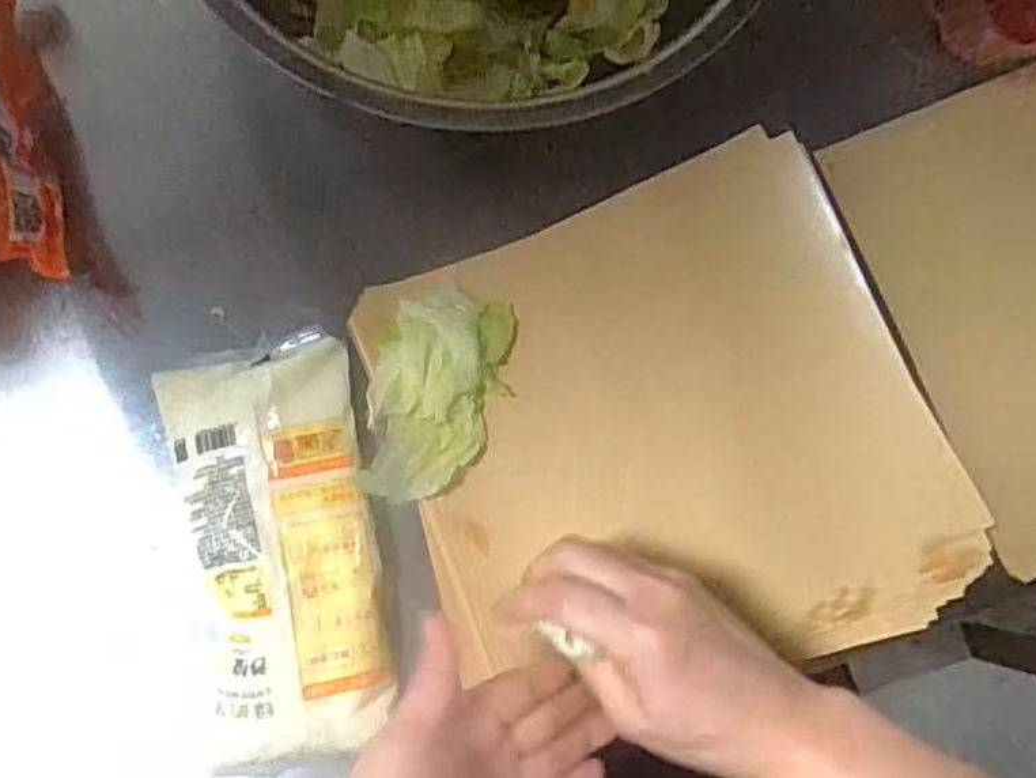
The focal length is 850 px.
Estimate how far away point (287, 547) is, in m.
0.50
